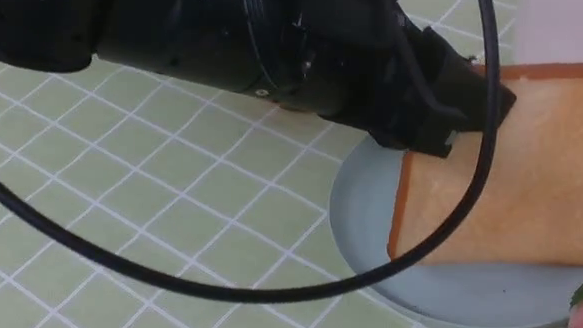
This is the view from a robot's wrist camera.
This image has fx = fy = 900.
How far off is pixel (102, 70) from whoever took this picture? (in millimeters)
742 mm

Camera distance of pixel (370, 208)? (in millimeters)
573 mm

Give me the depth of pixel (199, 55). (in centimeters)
37.6 cm

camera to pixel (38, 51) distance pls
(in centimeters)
34.8 cm

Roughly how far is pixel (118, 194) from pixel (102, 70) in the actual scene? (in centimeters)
15.3 cm

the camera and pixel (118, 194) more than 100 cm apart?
no

